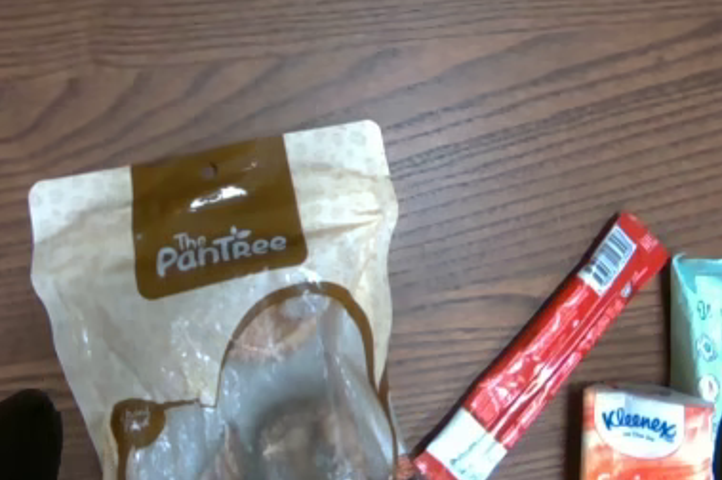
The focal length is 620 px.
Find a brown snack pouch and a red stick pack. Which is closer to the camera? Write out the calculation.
Brown snack pouch: at (210, 271), depth ≈ 25.3 cm
Red stick pack: at (511, 395), depth ≈ 28.6 cm
Compare the depths: 25.3 < 28.6
Closer to the camera: brown snack pouch
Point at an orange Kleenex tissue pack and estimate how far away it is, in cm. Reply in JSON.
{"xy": [646, 460], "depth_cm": 26.7}
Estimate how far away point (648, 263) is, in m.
0.301
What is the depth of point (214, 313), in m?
0.251
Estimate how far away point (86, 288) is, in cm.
25.3
